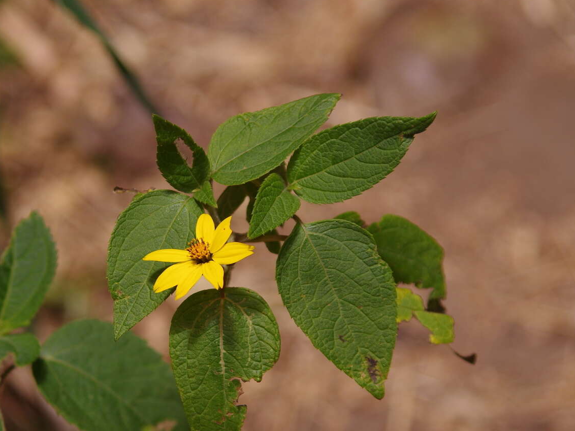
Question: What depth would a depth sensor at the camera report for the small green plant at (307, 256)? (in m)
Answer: 0.20 m

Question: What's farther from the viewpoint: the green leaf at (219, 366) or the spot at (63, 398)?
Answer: The spot at (63, 398)

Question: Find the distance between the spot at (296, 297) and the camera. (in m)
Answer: 0.19 m

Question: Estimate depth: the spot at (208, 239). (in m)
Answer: 0.20 m

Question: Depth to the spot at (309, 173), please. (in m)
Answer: 0.20 m

